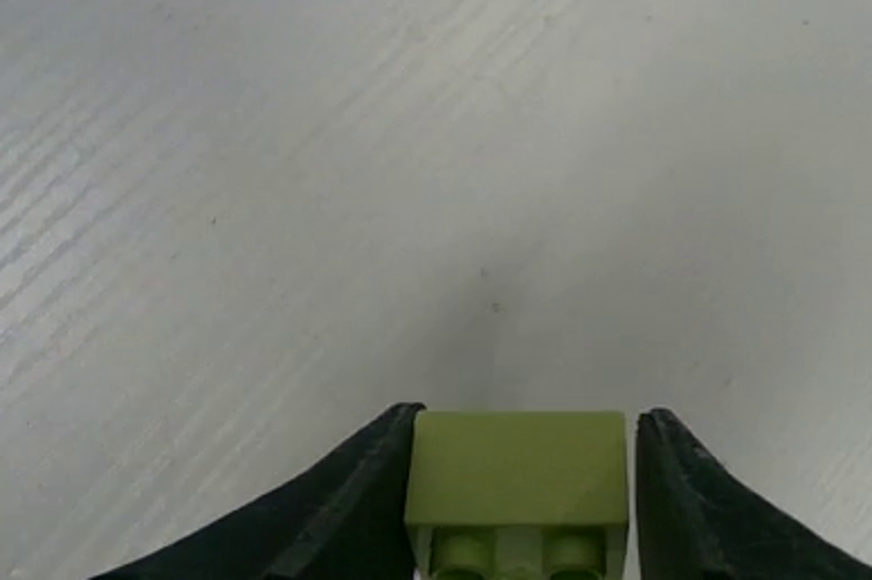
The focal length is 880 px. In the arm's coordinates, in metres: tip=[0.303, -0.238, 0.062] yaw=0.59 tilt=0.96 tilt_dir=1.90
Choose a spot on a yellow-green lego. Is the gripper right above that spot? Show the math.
Yellow-green lego: pixel (515, 497)
Where the gripper would land: (524, 426)
Error right in the image ≈ -0.008 m
Error up in the image ≈ -0.009 m
Image right, in the arm's axes = (cos(yaw), sin(yaw)) = (cos(0.59), sin(0.59)) = (0.831, 0.556)
Image up, in the arm's axes = (-sin(yaw), cos(yaw)) = (-0.556, 0.831)
Move = error right · image right + error up · image up = -0.008 · (0.831, 0.556) + (-0.009) · (-0.556, 0.831) = (-0.002, -0.012) m
New position = tip + move = (0.303, -0.238) + (-0.002, -0.012) = (0.301, -0.250) m
Length of the move = √((-0.002)² + (-0.012)²) = 0.012 m
Lined up (within 0.02 m)? 0.012 < 0.02, so yes
